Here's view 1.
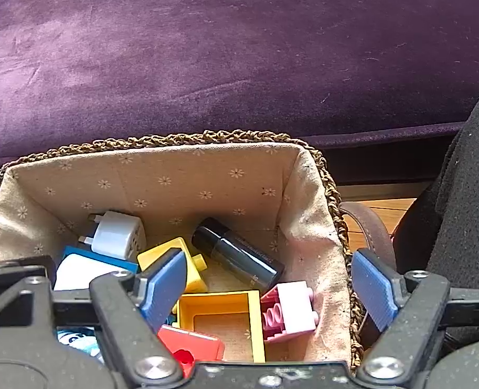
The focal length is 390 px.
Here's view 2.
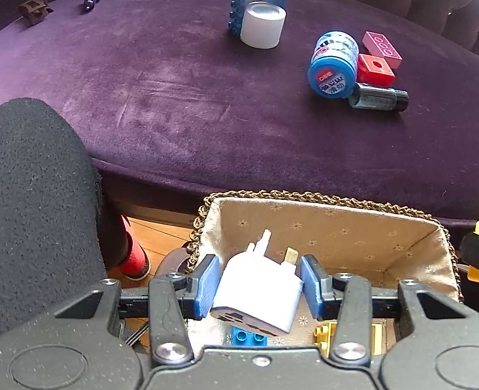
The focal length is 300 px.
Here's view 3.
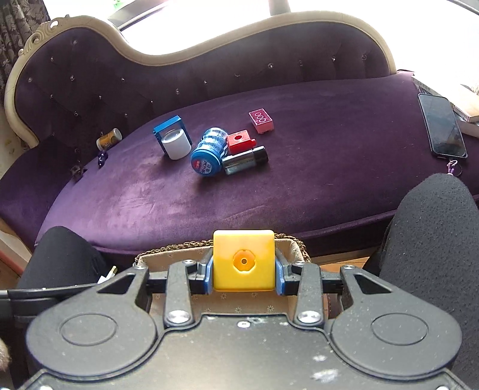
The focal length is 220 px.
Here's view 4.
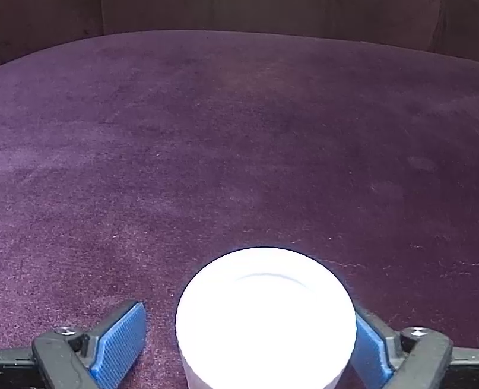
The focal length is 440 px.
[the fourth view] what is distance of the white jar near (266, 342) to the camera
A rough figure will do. The white jar near (266, 342) sits 10 cm from the camera.
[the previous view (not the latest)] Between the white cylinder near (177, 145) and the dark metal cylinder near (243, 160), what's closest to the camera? From the camera's viewpoint, the closer of the white cylinder near (177, 145) and the dark metal cylinder near (243, 160) is the dark metal cylinder.
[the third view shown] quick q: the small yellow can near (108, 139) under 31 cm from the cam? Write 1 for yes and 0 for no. 0
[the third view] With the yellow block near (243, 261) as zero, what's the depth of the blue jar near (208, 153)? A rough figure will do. The depth of the blue jar near (208, 153) minus the depth of the yellow block near (243, 261) comes out to 21 cm.
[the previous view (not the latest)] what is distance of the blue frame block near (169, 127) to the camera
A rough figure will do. The blue frame block near (169, 127) sits 39 cm from the camera.
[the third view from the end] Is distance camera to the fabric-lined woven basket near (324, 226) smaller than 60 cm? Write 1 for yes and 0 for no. 1
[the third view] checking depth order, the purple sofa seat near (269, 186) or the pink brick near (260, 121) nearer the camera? Looking at the purple sofa seat near (269, 186) and the pink brick near (260, 121), the camera sits closer to the purple sofa seat.
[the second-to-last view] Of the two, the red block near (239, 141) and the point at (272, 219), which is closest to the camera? When the red block near (239, 141) and the point at (272, 219) are compared by distance to the camera, the closer is the point at (272, 219).
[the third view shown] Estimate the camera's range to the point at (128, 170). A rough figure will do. The distance from the camera to the point at (128, 170) is 44 cm.
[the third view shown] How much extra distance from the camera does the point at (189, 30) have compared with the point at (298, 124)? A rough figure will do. The additional distance from the camera to the point at (189, 30), beyond the point at (298, 124), is 15 cm.
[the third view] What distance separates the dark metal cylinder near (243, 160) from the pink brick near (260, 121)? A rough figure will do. The straight-line distance between the dark metal cylinder near (243, 160) and the pink brick near (260, 121) is 11 cm.
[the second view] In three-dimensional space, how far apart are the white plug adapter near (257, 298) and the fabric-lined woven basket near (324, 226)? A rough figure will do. distance from the white plug adapter near (257, 298) to the fabric-lined woven basket near (324, 226) is roughly 15 cm
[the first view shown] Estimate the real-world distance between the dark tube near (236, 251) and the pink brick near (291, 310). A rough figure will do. The distance from the dark tube near (236, 251) to the pink brick near (291, 310) is 7 cm.
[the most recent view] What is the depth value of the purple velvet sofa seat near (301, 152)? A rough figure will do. Relative to the camera, the purple velvet sofa seat near (301, 152) sits at a depth of 22 cm.
